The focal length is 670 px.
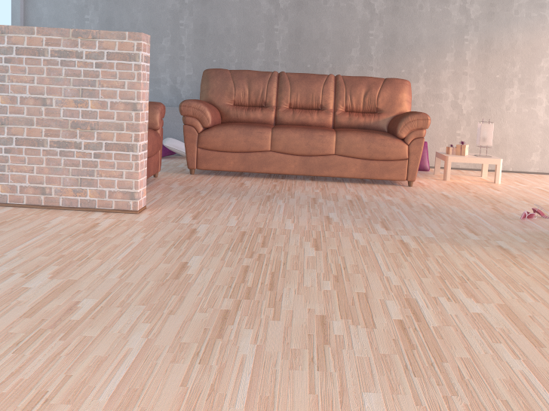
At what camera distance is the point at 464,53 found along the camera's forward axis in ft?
23.9

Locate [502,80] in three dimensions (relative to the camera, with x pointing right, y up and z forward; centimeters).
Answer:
(254, 139, 730)

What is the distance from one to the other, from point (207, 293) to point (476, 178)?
4.87m

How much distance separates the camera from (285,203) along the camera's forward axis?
4.62 m

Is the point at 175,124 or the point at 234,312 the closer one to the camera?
the point at 234,312

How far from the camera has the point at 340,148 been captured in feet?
18.9

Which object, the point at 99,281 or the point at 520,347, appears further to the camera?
the point at 99,281

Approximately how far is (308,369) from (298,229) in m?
1.90

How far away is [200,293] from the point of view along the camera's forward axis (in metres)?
2.52

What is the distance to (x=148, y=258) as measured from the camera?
2.99 meters

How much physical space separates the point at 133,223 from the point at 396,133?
2.84 m

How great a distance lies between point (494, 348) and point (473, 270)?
3.23 feet

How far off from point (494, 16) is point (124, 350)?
646cm

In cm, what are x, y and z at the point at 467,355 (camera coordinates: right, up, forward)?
(58, -45, 203)

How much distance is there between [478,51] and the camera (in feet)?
23.8

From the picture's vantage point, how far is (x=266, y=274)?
2.82 meters

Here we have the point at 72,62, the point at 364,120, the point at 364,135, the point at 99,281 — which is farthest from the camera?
the point at 364,120

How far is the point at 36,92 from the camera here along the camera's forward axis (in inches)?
154

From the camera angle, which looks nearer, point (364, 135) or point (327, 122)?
point (364, 135)

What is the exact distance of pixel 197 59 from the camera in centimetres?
742

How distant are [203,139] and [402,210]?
203 cm

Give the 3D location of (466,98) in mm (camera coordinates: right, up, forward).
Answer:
(2142, 1190, 7352)

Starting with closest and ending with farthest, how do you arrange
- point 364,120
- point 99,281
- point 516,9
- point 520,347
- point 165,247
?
1. point 520,347
2. point 99,281
3. point 165,247
4. point 364,120
5. point 516,9
